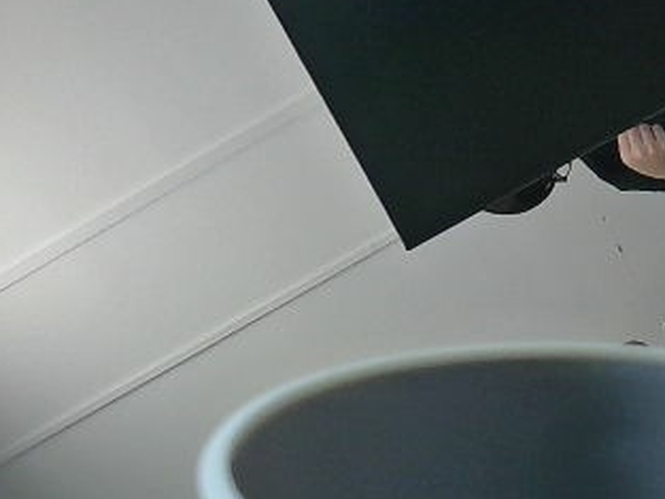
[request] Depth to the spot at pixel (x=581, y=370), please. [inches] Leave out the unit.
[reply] 5.5
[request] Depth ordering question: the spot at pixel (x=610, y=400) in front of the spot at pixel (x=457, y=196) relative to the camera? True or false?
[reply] true
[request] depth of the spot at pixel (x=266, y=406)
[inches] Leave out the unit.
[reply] 5.1
